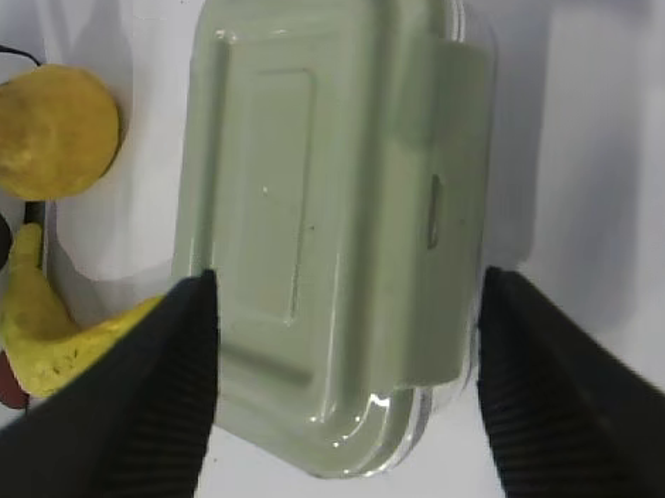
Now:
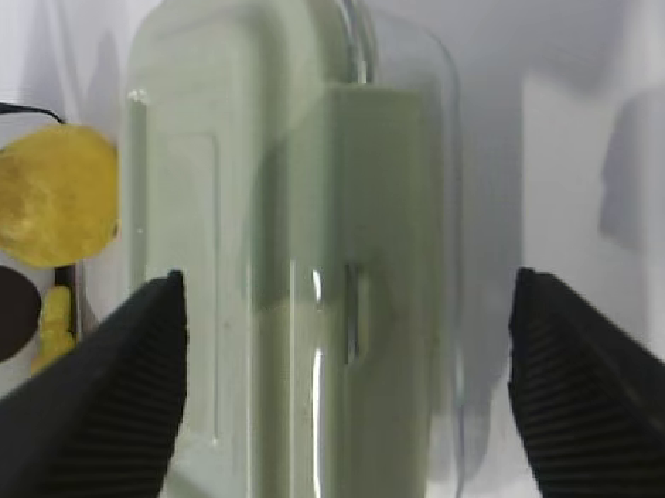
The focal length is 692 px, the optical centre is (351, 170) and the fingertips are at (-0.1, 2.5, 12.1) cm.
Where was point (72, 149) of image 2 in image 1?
[78, 89]
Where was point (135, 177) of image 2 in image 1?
[214, 105]
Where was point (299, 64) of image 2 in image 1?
[409, 21]
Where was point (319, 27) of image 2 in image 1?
out of view
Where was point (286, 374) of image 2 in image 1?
[374, 259]
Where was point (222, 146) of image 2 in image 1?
[322, 81]
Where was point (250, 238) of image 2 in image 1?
[350, 157]
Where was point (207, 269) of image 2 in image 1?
[294, 183]
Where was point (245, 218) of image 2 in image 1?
[348, 139]
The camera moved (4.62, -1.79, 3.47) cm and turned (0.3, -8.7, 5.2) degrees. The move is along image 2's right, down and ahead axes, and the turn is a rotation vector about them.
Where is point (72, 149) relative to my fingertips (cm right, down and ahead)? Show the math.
Same point in image 1: (78, 89)
Lens distortion: small
Without the rotation = (78, 89) rotated by (-0.3, 8.7, -5.2) degrees = (188, 116)
Shift in x = 188 - 72 = 116 px
Pixels from centre = 188 - 351 = -163 px
Depth = (focal length * move right - pixels from centre * move ahead) / shift = (692 * 4.62 - (-163) * 3.47) / 116 = (3197.04 - (-565.61)) / 116 = 3762.65 / 116 = 32.4 cm
Right of the camera = (x - centre x) * depth / focal length = (72 - 351) * 32.4 / 692 = -13.1 cm
Down from the camera = (y - centre y) * depth / focal length = (149 - 170) * 32.4 / 692 = -1.0 cm
From the fingertips = (right, down, depth) - fingertips = (-13.1, -1.0, 32.4) - (-0.1, 2.5, 12.1) = (-13.0, -3.5, 20.3) cm
If I closed now, would that point be between the fingertips? no
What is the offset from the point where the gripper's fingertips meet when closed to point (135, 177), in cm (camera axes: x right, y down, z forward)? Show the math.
Same point in image 1: (214, 105)
Lens distortion: small
Without the rotation = (214, 105) rotated by (-0.3, 8.7, -5.2) degrees = (316, 118)
Shift in x = 316 - 135 = 181 px
Pixels from centre = 316 - 351 = -35 px
Depth = (focal length * move right - pixels from centre * move ahead) / shift = (692 * 4.62 - (-35) * 3.47) / 181 = (3197.04 - (-121.45)) / 181 = 3318.49 / 181 = 18.3 cm
Right of the camera = (x - centre x) * depth / focal length = (135 - 351) * 18.3 / 692 = -5.7 cm
Down from the camera = (y - centre y) * depth / focal length = (177 - 170) * 18.3 / 692 = 0.2 cm
From the fingertips = (right, down, depth) - fingertips = (-5.7, 0.2, 18.3) - (-0.1, 2.5, 12.1) = (-5.6, -2.3, 6.2) cm
If I closed now, would that point be between the fingertips? no
